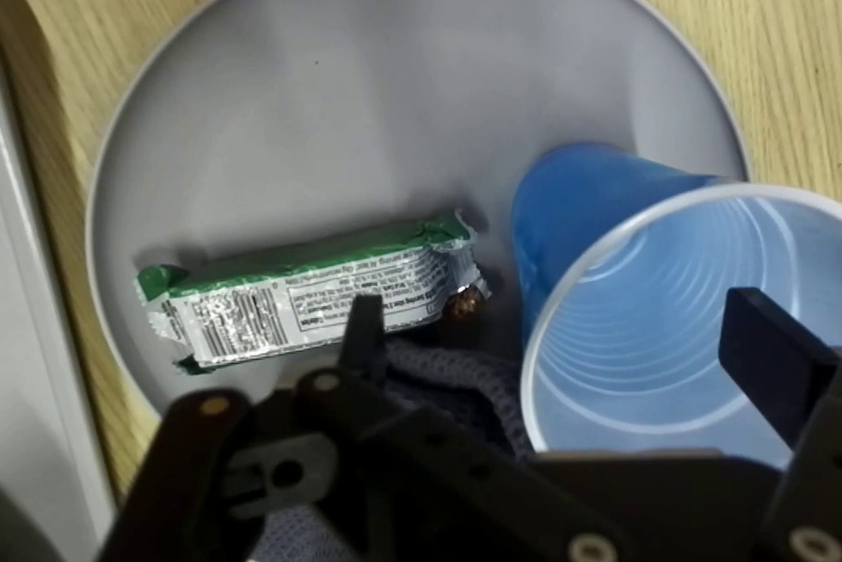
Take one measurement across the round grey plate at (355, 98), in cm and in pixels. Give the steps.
Real size: about 23.8 cm
Edge pixels: (90, 204), (724, 102)
Size in the image = sqrt((724 - 90)^2 + (204 - 102)^2) = 642 px
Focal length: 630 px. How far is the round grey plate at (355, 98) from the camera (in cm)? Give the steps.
Depth = focal length * real size / size in the image = 630 * 23.8 / 642 = 23.4 cm
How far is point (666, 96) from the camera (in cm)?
23.6
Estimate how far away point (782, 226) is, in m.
0.19
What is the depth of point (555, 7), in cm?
22.2
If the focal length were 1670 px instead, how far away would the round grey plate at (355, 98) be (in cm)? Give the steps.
Depth = focal length * real size / size in the image = 1670 * 23.8 / 642 = 61.9 cm
